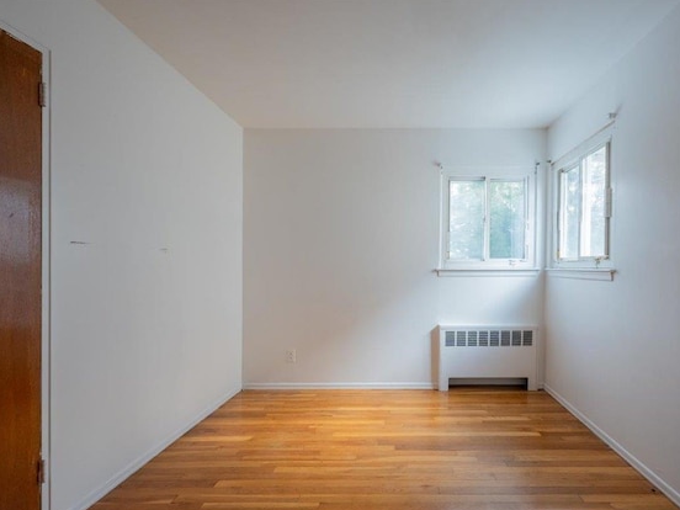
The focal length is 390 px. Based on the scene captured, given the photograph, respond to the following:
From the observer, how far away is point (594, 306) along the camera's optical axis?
9.09 ft

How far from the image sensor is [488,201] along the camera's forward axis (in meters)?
3.80

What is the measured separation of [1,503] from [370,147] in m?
3.45

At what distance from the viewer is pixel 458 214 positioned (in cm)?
384

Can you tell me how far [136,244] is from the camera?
2350 mm

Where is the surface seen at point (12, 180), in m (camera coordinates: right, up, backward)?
(-1.29, 0.29, -1.58)

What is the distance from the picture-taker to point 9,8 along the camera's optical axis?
62.7 inches

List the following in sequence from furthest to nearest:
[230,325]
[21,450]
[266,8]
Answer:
[230,325]
[266,8]
[21,450]

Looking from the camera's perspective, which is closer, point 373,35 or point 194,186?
point 373,35

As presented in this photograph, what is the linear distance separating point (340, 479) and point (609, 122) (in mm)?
2852

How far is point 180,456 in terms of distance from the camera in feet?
8.21

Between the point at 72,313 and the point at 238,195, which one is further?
the point at 238,195

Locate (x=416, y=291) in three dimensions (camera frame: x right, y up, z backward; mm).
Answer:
(759, -357, -3787)

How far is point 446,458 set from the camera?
2386 mm

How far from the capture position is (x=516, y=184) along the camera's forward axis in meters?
3.80

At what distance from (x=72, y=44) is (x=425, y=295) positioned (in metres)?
3.16

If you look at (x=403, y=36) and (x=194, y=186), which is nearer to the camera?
(x=403, y=36)

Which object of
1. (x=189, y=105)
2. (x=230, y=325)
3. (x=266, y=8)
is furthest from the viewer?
(x=230, y=325)

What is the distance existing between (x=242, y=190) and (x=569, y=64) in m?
2.90

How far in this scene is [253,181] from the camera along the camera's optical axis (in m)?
3.89

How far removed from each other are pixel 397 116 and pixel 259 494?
9.95 feet

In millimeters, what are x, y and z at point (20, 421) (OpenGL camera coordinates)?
(-1287, -673, -1605)

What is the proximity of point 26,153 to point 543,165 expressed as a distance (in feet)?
12.8
